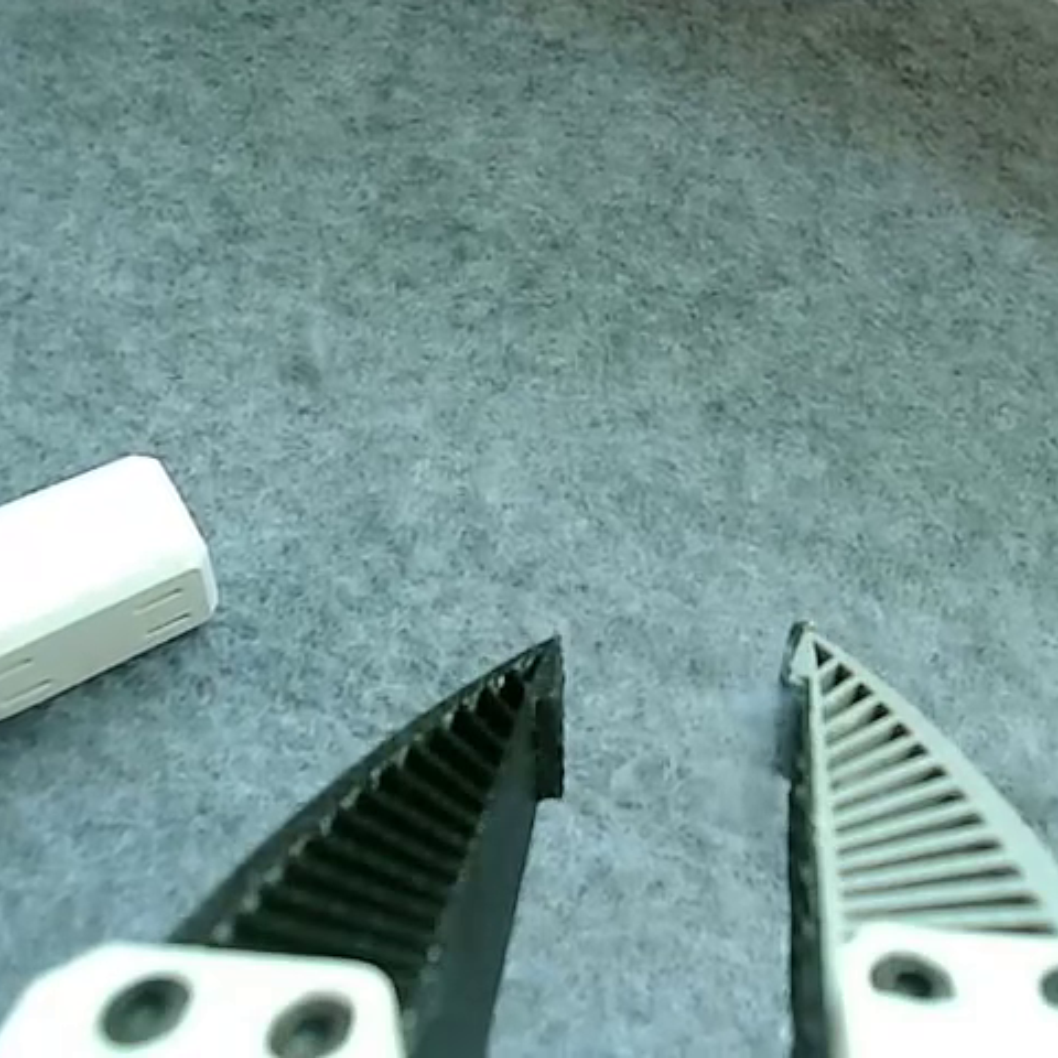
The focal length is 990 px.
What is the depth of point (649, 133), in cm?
24.5
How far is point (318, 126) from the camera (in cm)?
21.6
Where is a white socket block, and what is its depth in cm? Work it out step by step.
Location: (51, 591)
Edges: (7, 503), (77, 681)
Size in pixels = sqrt((77 - 7)^2 + (681 - 503)^2) = 191 px
Physical size ≈ 2.9 cm
Distance = focal length * physical size / size in pixels = 990 * 2.9 / 191 = 15.0 cm
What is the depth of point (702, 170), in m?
0.245
